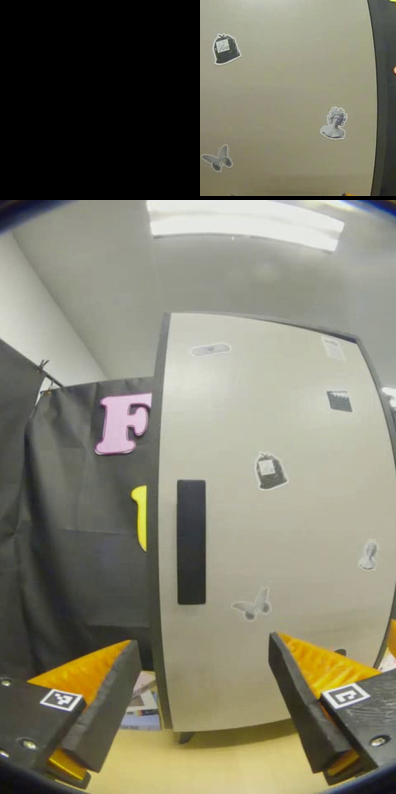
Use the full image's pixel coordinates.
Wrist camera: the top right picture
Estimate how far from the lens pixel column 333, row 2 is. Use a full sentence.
The distance from the camera to pixel column 333, row 2 is 29.2 cm.
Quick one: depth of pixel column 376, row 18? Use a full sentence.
Along the camera's viewing axis, pixel column 376, row 18 is 29.0 cm out.
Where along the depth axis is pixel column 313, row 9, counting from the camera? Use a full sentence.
Looking through the camera, pixel column 313, row 9 is about 29.2 cm away.
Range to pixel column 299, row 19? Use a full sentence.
Seen from the camera, pixel column 299, row 19 lies at a depth of 29.2 cm.
